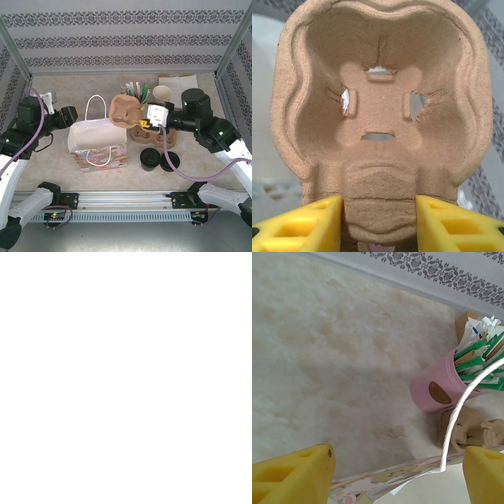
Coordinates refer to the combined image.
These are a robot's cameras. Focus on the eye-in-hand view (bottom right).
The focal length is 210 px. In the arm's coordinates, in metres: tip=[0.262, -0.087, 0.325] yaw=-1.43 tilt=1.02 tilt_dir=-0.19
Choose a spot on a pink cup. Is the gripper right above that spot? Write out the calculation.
Pink cup: at (435, 392)
Spot straight below the gripper: (309, 476)
Offset right in the image: about 0.201 m
Offset up in the image: about 0.160 m
Image right, in the arm's axes = (cos(yaw), sin(yaw)) = (cos(-1.43), sin(-1.43)) = (0.140, -0.990)
Image up, in the arm's axes = (-sin(yaw), cos(yaw)) = (0.990, 0.140)
Move = offset right * image right + offset up * image up = 0.201 * (0.140, -0.990) + 0.160 * (0.990, 0.140) = (0.187, -0.177) m
Target = tip + move = (0.262, -0.087) + (0.187, -0.177) = (0.449, -0.264) m
Distance to move = sqrt(0.187^2 + (-0.177)^2) = 0.257 m
Lined up (within 0.02 m)? 0.257 >= 0.02, so no
